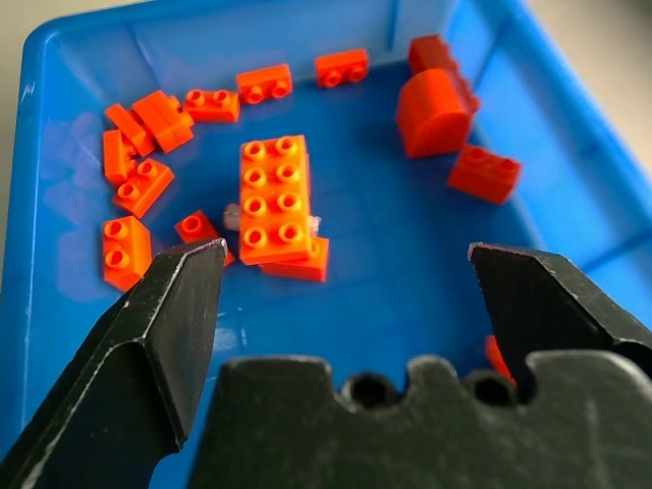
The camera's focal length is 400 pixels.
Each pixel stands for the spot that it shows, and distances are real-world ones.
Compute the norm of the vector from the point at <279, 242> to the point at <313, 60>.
Taking depth into account, the point at <279, 242> and the point at <313, 60> are 5.1 inches apart.
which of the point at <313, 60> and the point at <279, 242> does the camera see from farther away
When the point at <313, 60> and the point at <279, 242> are compared by camera distance, the farther is the point at <313, 60>.
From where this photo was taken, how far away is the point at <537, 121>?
The range from the camera to the point at <537, 121> is 7.1 inches.
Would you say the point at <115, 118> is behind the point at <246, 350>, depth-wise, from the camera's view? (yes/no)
Yes.
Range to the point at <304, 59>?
The distance from the camera to the point at <304, 59> is 9.3 inches.
